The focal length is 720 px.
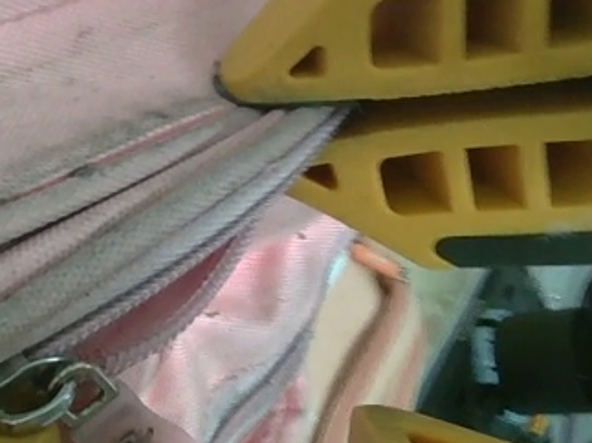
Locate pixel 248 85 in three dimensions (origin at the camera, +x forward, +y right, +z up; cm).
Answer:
(11.1, -0.8, 2.1)

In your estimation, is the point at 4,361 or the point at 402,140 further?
the point at 402,140

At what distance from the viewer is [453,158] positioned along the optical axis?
0.377 feet

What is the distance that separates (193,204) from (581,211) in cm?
6.1

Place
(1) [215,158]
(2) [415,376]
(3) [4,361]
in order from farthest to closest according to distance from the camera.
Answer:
1. (2) [415,376]
2. (1) [215,158]
3. (3) [4,361]

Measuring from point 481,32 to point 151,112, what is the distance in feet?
0.167

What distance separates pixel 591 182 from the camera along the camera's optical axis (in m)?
0.118

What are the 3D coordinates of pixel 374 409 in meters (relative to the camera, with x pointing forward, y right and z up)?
(0.093, 0.010, -0.023)

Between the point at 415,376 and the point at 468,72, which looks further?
the point at 415,376

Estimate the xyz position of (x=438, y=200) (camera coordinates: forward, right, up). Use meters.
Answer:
(0.121, 0.023, 0.004)

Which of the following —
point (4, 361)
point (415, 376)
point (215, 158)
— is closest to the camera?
point (4, 361)

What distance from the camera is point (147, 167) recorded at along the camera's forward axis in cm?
9.7

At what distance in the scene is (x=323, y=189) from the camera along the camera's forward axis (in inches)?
4.71

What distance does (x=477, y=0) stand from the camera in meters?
0.109

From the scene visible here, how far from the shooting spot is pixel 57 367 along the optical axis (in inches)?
3.37

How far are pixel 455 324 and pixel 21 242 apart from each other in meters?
0.421

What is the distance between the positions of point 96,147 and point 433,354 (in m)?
0.378

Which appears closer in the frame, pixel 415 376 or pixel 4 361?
pixel 4 361

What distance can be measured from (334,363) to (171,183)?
26.1cm

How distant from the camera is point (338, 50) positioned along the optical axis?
108mm

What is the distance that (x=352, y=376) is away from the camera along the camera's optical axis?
1.157 ft

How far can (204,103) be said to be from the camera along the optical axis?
0.111 meters

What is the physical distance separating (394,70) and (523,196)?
2.9cm
